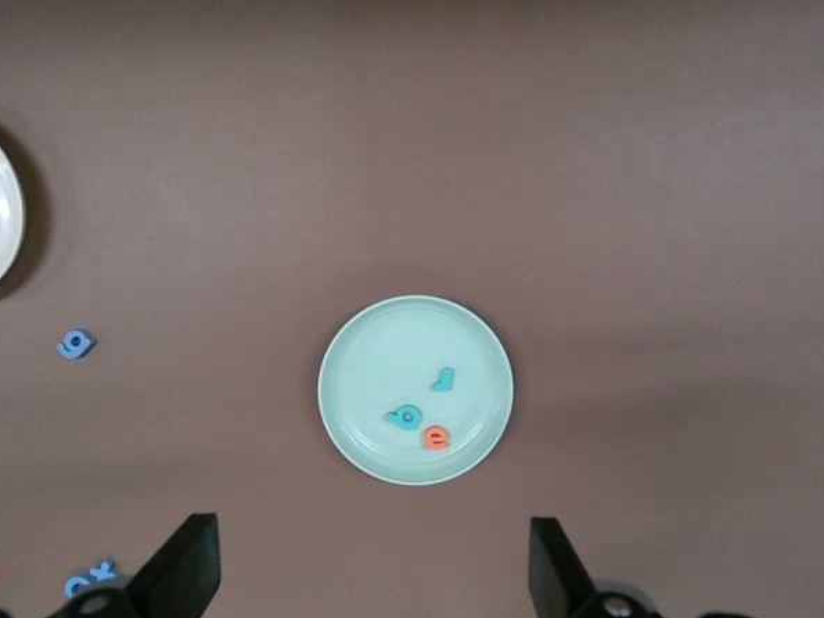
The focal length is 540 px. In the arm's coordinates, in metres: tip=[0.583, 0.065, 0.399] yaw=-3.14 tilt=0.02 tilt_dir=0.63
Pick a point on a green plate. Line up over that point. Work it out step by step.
Green plate: at (416, 366)
Going straight down, the gripper lands at: (407, 343)
Gap right in the picture: about 0.008 m
Gap up in the picture: about -0.025 m
Picture right, in the arm's axes = (cos(yaw), sin(yaw)) = (cos(-3.14), sin(-3.14)) = (-1.000, -0.002)
Picture up, in the arm's axes = (-sin(yaw), cos(yaw)) = (0.002, -1.000)
Move = gap right * picture right + gap up * picture up = 0.008 * (-1.000, -0.002) + (-0.025) * (0.002, -1.000) = (-0.008, 0.025) m
Goal = tip + move = (0.583, 0.065) + (-0.008, 0.025) = (0.575, 0.090) m
Length of the move = sqrt((-0.008)^2 + 0.025^2) = 0.026 m
Lined up before moving (within 0.02 m)? 0.026 >= 0.02, so no
